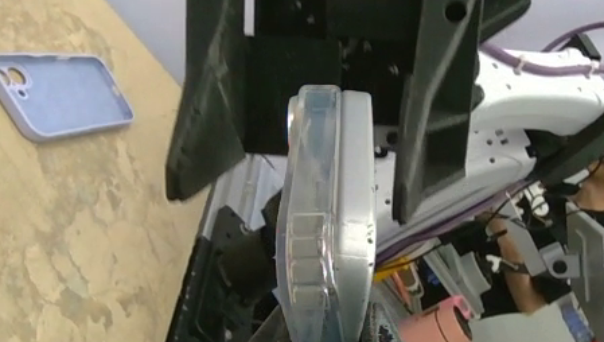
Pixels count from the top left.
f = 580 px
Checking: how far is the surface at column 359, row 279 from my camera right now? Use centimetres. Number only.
10.0
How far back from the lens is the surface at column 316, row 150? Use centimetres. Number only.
11.6
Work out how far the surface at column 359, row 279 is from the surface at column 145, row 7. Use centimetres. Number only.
72.4
